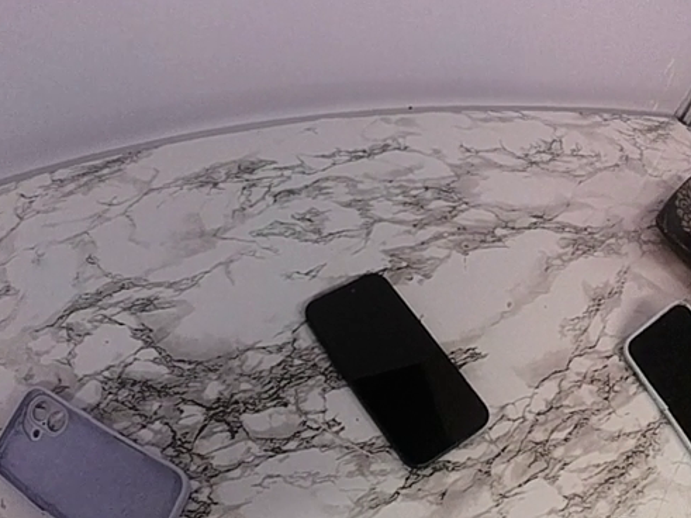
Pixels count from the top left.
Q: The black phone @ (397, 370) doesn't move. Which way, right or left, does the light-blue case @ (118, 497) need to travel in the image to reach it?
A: right
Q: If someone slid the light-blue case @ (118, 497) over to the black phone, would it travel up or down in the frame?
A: up
